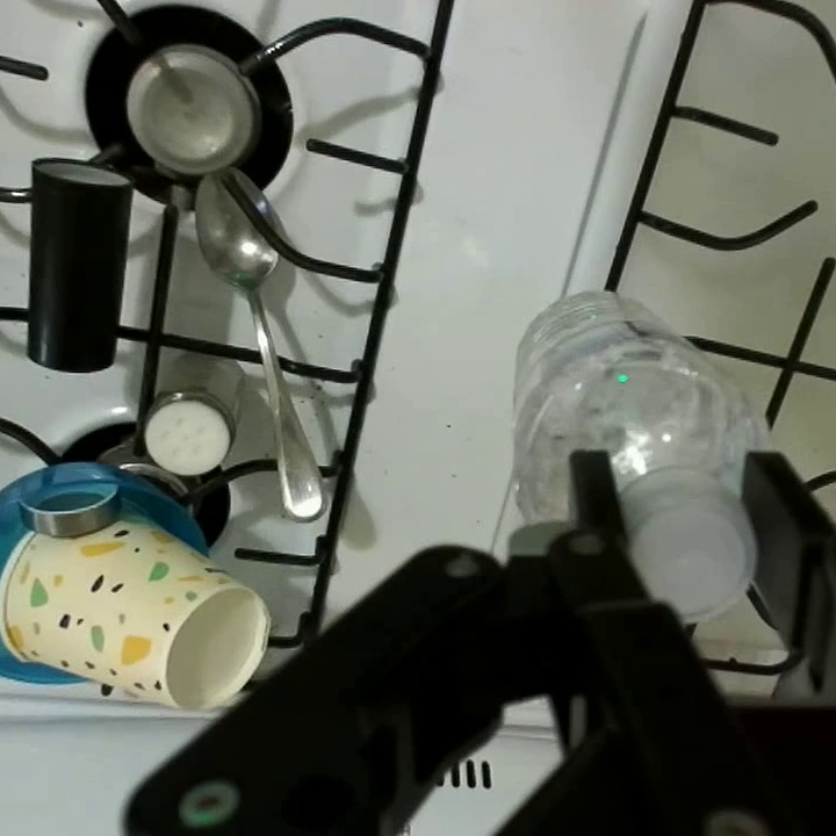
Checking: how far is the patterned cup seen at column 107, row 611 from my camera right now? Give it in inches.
15.3
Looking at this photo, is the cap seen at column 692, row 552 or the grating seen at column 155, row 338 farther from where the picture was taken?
grating
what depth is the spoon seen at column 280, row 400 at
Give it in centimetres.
46.2
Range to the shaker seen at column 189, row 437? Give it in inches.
16.7
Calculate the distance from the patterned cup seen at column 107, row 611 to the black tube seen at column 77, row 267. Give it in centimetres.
15.7
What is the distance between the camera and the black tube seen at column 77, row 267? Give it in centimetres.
38.8
